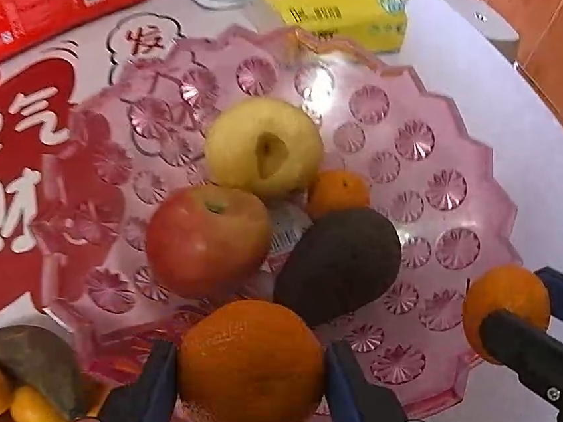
If you edit the photo so the red apple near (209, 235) and the avocado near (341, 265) trade places, would the avocado then be on the left or right of the red apple?
Left
From the camera's view, to catch the red apple before it topples sideways into the avocado, put the support on its right or left side?
Right
